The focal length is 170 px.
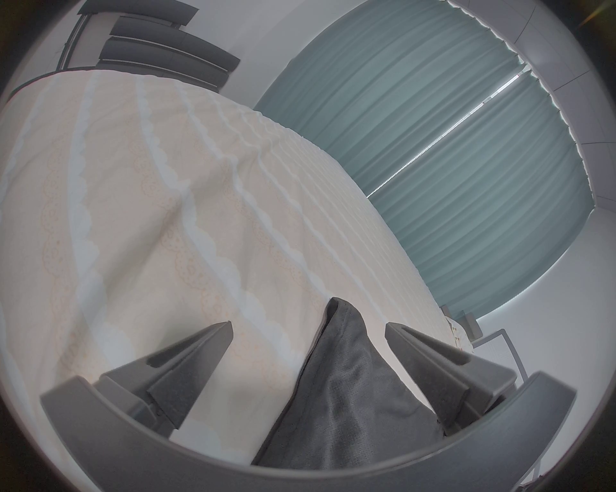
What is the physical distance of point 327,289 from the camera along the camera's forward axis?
6.95 inches

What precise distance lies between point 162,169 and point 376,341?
0.29m

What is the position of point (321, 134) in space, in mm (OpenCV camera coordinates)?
(135, -1045, 1376)

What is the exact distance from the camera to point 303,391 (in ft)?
0.29

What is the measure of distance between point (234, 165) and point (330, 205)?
0.22 m

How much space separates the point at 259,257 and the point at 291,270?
35 mm

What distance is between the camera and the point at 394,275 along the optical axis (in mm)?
429

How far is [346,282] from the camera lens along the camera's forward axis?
215 mm

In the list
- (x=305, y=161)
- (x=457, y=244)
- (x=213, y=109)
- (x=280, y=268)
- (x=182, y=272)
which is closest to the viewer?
(x=182, y=272)

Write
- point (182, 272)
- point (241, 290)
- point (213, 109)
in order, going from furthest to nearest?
point (213, 109) > point (241, 290) > point (182, 272)

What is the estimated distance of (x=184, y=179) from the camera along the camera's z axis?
0.12 meters

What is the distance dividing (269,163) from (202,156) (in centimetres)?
12.4

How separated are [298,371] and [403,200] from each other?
1475 millimetres

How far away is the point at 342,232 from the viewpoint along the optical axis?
12.10 inches

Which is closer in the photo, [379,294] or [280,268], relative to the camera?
[280,268]

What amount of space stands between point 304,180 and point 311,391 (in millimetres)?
330

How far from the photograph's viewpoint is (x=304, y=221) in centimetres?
22.6

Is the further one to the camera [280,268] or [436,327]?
[436,327]

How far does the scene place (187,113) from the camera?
162 millimetres

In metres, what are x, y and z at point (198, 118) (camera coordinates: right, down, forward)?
(-0.159, -0.185, 0.176)

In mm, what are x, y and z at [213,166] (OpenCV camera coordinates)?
(-97, -82, 149)

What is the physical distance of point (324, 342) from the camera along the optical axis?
122mm
